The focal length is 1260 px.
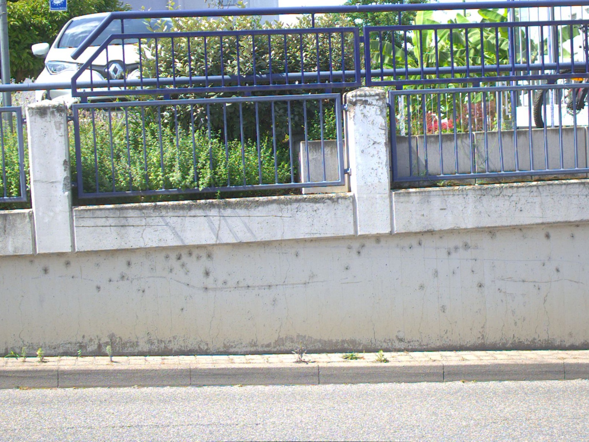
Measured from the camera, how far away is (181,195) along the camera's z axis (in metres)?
10.1

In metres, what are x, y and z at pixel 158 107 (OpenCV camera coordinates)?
(-1.08, -0.90, 10.05)

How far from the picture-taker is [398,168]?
33.7 feet

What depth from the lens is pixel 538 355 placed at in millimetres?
10527

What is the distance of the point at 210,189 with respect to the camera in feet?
33.3

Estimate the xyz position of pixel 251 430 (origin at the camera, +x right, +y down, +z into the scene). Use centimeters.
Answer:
(-28, 134, 815)

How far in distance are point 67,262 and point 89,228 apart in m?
0.33

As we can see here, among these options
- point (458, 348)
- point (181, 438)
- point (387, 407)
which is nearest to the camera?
point (181, 438)

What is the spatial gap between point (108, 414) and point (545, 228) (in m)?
3.99

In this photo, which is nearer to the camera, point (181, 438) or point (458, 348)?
point (181, 438)

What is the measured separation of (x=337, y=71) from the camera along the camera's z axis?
35.7ft

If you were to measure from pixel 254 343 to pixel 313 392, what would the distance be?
2.74 ft

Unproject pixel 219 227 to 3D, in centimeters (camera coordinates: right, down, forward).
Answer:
(-60, 5, 1006)

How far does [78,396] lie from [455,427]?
2.88 m

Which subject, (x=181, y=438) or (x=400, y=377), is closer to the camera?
(x=181, y=438)

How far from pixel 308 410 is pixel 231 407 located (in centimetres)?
55

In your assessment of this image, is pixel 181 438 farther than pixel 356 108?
No

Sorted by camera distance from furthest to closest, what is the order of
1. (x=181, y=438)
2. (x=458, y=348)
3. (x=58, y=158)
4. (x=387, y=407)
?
(x=458, y=348), (x=58, y=158), (x=387, y=407), (x=181, y=438)

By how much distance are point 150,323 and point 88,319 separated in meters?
0.49

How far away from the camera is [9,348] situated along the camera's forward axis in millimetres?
10028

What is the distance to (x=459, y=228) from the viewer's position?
33.8ft

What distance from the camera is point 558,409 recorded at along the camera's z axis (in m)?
9.01

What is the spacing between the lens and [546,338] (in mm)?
10556
